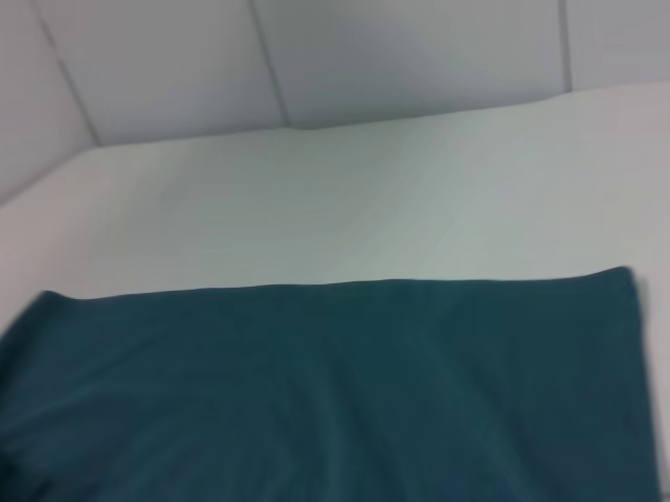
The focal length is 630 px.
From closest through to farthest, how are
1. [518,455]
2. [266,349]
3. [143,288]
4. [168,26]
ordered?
[518,455], [266,349], [143,288], [168,26]

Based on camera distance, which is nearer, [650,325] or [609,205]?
[650,325]

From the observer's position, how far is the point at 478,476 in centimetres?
33.8

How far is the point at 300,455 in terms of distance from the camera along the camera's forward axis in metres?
0.38

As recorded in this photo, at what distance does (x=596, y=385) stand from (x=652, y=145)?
0.34 meters

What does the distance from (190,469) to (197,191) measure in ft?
1.55

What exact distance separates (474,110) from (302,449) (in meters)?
0.56

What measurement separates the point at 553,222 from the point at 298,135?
45.5 centimetres

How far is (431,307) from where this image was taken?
0.47 metres

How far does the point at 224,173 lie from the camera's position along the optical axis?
839 mm

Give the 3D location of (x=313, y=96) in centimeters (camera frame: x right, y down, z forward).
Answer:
(-3.8, -22.1, 89.3)

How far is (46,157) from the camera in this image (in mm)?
1028

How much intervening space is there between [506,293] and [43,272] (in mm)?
507

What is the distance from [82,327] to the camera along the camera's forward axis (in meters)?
0.57

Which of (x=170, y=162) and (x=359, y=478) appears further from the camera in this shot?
(x=170, y=162)

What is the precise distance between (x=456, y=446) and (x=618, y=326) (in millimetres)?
140

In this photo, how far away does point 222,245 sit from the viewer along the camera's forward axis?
2.162 ft

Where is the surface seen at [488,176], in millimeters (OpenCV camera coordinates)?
(151, -79, 650)

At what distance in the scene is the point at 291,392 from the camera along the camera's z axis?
43.1 centimetres

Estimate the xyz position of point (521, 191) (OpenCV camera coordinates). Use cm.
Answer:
(17.2, -5.9, 60.4)

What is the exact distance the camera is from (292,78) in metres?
0.89

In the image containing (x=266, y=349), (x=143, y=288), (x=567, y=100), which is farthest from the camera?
(x=567, y=100)
